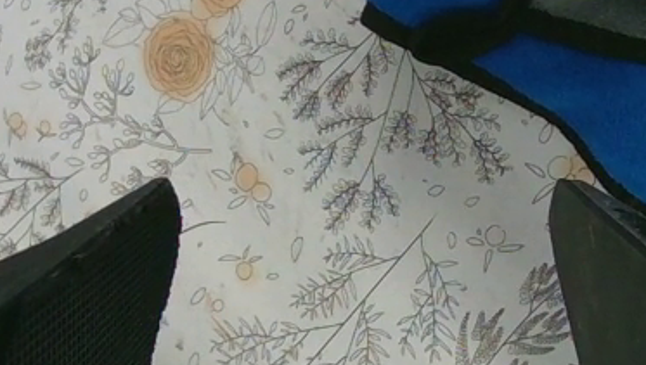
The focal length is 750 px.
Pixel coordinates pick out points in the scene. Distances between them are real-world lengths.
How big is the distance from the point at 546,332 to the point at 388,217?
76mm

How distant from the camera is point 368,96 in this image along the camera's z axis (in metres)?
0.306

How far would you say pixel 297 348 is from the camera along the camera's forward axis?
33.5 centimetres

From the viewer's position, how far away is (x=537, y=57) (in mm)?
255

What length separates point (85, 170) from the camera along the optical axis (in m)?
0.376

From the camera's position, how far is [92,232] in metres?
0.115

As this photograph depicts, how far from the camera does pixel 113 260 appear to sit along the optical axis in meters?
0.115

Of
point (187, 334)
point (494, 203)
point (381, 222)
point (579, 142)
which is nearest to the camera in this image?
point (579, 142)

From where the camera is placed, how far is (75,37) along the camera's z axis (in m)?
0.370

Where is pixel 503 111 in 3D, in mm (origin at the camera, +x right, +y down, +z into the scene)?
(69, -27, 282)

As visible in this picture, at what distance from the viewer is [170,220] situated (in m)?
0.148

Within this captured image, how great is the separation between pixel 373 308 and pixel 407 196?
50 mm

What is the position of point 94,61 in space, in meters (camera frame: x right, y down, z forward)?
(-0.111, -0.059, 0.367)

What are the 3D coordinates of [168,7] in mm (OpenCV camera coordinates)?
(-71, -81, 344)

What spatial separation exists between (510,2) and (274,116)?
12.0cm

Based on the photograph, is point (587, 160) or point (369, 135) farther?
point (369, 135)

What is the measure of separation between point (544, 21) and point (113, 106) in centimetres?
21.3

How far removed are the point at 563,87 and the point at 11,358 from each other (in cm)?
21.2

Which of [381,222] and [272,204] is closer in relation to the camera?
[381,222]

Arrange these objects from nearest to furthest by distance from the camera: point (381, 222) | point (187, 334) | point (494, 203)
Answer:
point (494, 203) → point (381, 222) → point (187, 334)

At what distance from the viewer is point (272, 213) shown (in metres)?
0.333

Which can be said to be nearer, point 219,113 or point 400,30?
point 400,30
